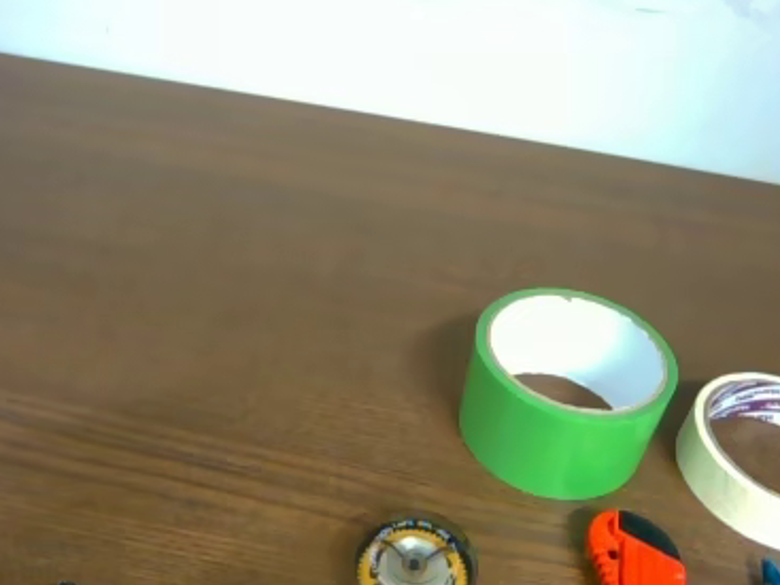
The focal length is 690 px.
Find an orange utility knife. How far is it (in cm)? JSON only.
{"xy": [632, 549], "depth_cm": 26.7}
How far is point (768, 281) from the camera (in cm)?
46.5
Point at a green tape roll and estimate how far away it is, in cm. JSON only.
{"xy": [562, 449], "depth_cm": 28.1}
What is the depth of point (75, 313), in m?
0.354
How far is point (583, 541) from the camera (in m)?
0.286
